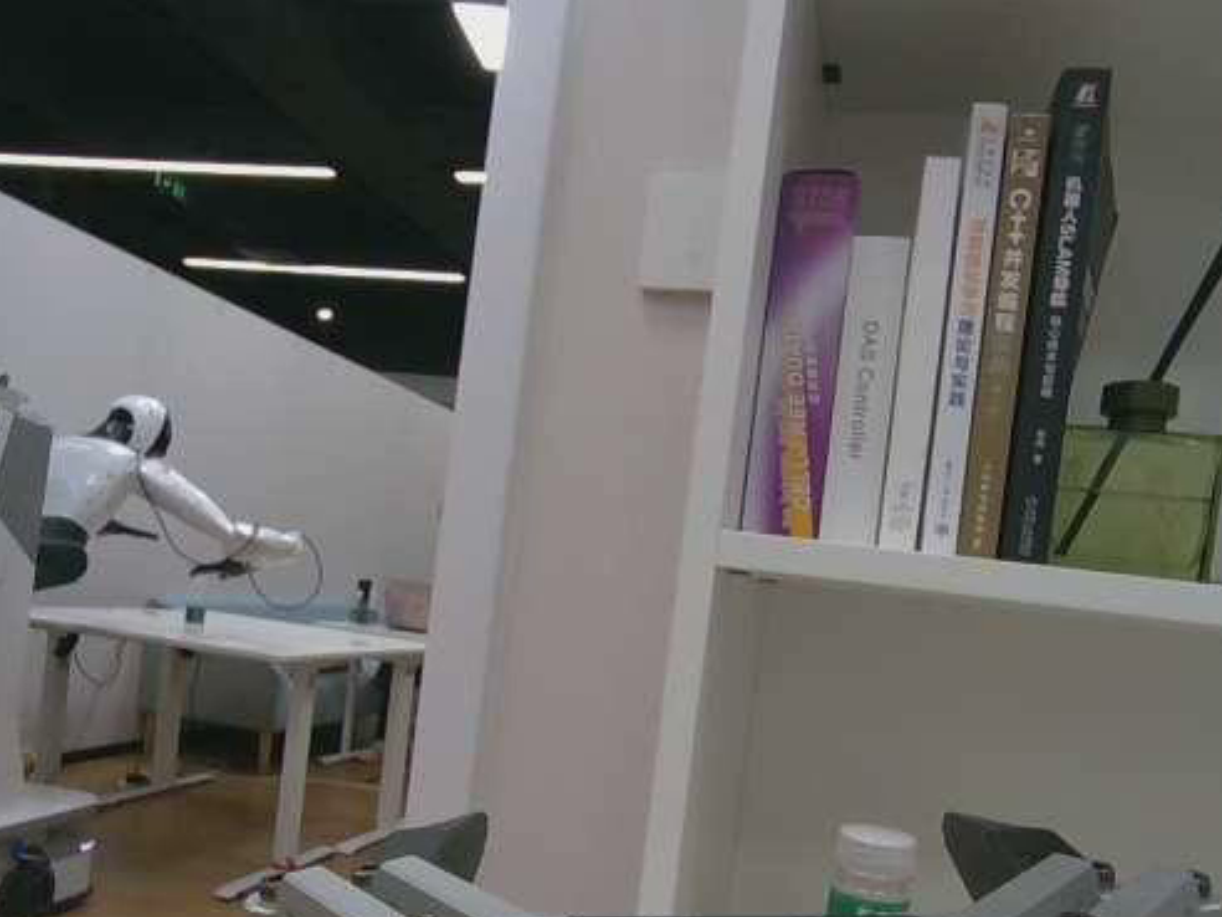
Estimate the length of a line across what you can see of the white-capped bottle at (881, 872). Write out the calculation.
Actual size ~ 3.9 cm
Opposite edges: (833, 869), (912, 874)
Apparent size = sqrt((912 - 833)**2 + (874 - 869)**2) = 79 px
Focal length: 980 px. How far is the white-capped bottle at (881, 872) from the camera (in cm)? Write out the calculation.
Distance from the camera = focal length * actual size / apparent size = 980 * 3.9 / 79 = 48.4 cm
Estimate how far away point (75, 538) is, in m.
2.56
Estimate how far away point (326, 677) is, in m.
4.61
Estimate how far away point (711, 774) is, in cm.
55.1
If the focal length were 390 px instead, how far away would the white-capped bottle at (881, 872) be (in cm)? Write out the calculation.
Distance from the camera = focal length * actual size / apparent size = 390 * 3.9 / 79 = 19.3 cm
